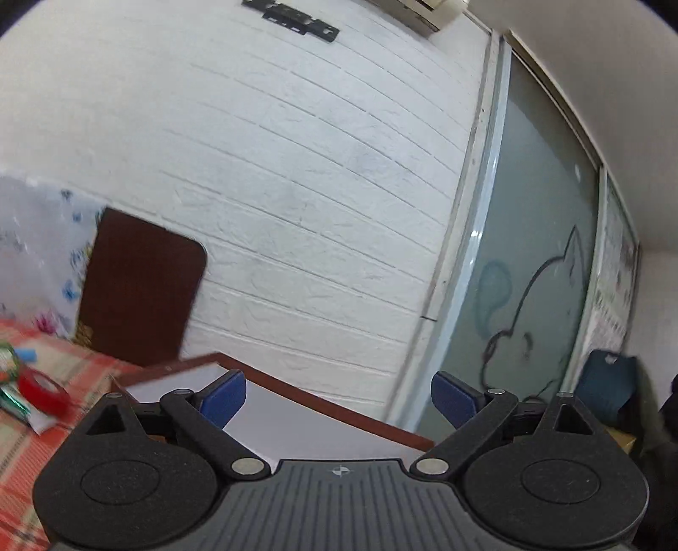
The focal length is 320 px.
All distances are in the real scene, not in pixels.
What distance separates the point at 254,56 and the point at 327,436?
2.204ft

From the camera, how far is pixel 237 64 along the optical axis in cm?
45.9

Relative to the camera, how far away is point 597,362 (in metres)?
1.02

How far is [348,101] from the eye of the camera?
56.9cm

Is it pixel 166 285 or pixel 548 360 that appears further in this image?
pixel 548 360

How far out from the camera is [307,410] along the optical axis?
0.34 meters

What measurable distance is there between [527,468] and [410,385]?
67.6 cm

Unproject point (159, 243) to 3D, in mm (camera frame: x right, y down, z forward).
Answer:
(-297, -90, 441)

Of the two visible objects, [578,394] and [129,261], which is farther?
[578,394]

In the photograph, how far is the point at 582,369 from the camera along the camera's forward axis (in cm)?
107.9

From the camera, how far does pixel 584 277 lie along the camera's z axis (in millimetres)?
1067

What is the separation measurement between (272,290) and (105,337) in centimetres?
31.4

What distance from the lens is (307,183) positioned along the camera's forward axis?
558 millimetres

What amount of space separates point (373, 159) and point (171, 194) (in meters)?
0.40

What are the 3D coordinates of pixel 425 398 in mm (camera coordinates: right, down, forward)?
(190, 231, 694)

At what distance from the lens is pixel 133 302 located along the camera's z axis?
42.9 centimetres

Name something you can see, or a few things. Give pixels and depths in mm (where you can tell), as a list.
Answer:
- brown box (271, 384): 345 mm
- dark brown board (140, 288): 432 mm
- red tape roll (43, 392)
- white brick wall (297, 191): 551 mm

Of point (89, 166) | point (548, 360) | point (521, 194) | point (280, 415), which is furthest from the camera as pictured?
point (548, 360)
